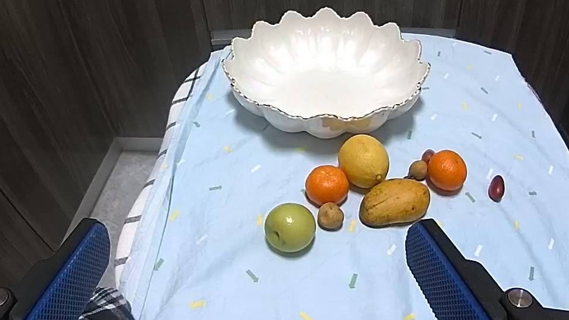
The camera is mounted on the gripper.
Horizontally in the photo, is the path from the green apple to the dark red fruit at (496, 190) to the right or to the left?
right
Hey, the place where the green apple at (289, 224) is: how would the lemon at (361, 158) have to move to get there, in the camera's left/right, up/down and forward/back? I need it in metres.
left: 0.079m, then down: 0.056m, then back: 0.045m
is the green apple more than 0.021m across
(Y/N)
Y
Hey, can you tell me if the lemon is wider than 0.1m? (Y/N)
N
